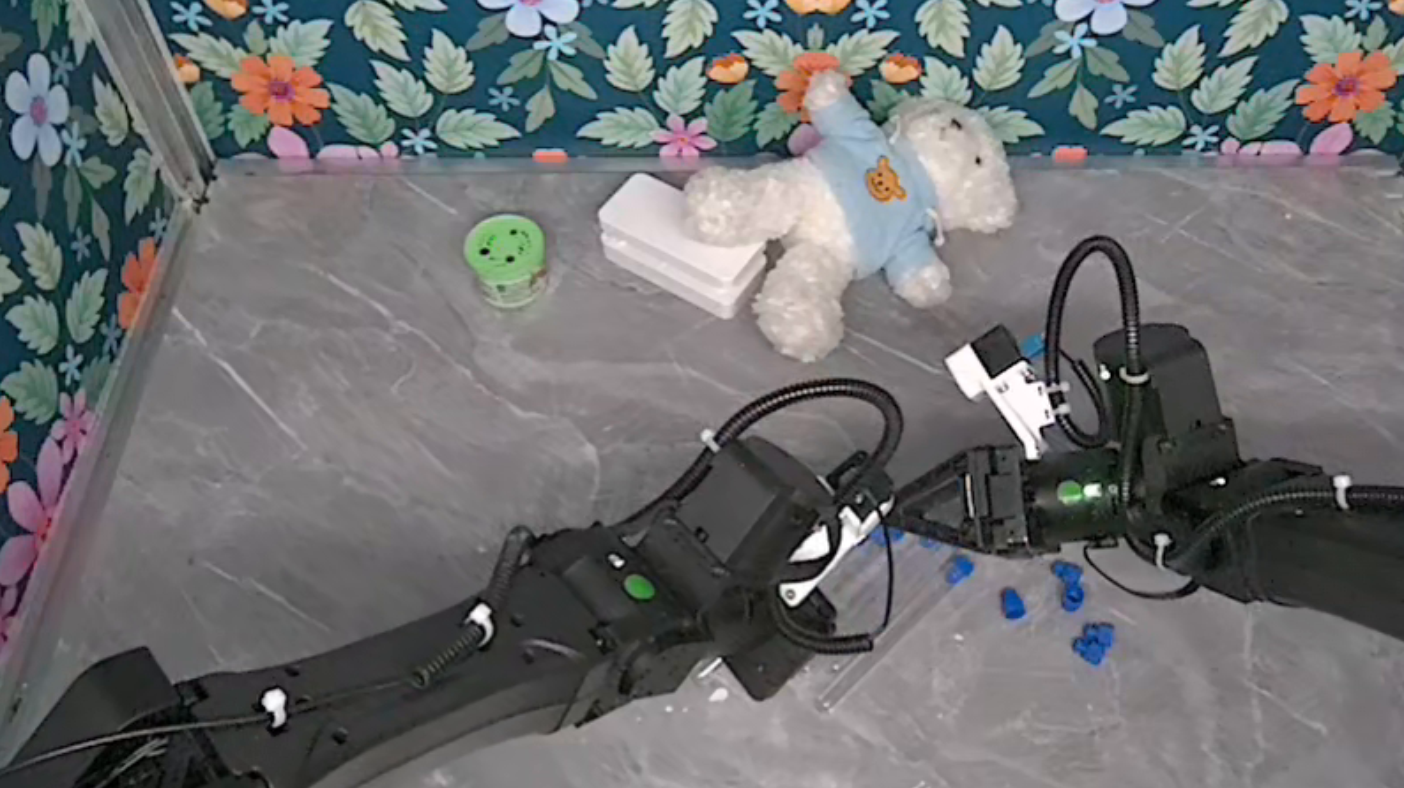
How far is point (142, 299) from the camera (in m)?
1.194
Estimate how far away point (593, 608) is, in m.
0.598
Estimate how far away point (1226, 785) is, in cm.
87.1
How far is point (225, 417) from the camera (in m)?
1.058
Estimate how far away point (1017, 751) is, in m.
0.885
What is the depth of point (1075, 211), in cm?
120.3
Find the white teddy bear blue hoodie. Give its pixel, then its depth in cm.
(860, 197), 109.3 cm
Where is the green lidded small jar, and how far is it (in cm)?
(506, 251), 110.5 cm
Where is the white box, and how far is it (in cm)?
(649, 232), 111.7 cm
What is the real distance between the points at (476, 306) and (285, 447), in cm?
19.5
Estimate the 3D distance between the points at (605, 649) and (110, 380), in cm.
75.4
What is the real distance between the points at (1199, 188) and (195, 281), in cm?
92.4
